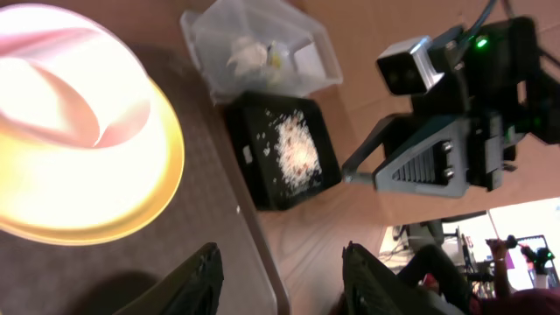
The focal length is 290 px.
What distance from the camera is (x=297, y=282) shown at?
0.452m

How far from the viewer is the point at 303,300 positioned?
450 mm

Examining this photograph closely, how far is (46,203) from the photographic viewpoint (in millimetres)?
220

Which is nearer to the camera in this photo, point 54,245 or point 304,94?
point 54,245

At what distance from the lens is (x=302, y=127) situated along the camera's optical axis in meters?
0.613

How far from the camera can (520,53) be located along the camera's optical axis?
24.6cm

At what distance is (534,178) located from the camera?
0.744 metres

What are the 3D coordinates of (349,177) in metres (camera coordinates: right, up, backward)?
(0.056, -0.016, -0.238)

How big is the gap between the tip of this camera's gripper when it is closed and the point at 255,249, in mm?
314

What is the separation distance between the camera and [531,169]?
0.742 m

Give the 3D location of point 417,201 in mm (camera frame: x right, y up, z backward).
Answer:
(423, -135, -884)

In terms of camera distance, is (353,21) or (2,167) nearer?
(2,167)

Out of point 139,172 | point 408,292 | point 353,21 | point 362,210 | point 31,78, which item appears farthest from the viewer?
point 353,21

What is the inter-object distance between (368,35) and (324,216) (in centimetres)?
55.8

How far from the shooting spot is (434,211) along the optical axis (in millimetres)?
871

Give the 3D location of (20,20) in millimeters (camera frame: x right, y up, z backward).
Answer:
(-193, 102, -208)

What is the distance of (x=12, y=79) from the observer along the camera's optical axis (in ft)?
0.712

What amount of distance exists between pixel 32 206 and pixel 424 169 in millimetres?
300

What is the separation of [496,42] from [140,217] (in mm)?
360

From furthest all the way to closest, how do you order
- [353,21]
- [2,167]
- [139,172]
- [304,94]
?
[353,21]
[304,94]
[139,172]
[2,167]

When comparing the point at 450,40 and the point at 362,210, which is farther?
the point at 362,210

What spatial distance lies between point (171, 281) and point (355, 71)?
886 mm

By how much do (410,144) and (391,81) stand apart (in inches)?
2.76

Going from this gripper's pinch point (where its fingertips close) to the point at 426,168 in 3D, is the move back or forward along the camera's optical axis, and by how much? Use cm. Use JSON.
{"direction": "forward", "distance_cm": 12.4}

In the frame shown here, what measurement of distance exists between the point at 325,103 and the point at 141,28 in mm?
519

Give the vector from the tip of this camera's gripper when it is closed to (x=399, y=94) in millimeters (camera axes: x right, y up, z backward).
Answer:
(106, 91, -160)

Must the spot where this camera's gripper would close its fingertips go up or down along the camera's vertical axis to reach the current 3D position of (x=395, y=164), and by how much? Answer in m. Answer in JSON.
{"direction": "up", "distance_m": 0.029}
